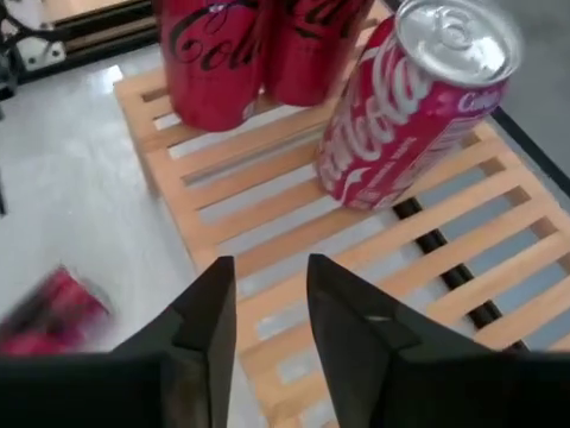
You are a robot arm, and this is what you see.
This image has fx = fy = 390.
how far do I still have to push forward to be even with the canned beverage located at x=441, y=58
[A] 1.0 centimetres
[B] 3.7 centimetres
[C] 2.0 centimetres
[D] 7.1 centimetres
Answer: D
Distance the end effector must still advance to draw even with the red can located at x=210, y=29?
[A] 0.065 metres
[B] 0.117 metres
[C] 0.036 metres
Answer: B
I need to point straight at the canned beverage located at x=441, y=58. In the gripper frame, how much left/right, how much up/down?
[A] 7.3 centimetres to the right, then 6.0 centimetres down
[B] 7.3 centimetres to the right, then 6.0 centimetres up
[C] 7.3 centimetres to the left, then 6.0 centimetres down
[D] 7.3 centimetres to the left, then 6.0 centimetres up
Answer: B
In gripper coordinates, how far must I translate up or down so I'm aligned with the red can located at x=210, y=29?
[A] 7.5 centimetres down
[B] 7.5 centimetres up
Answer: B
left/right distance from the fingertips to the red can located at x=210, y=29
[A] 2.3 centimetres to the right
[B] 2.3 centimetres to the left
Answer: B
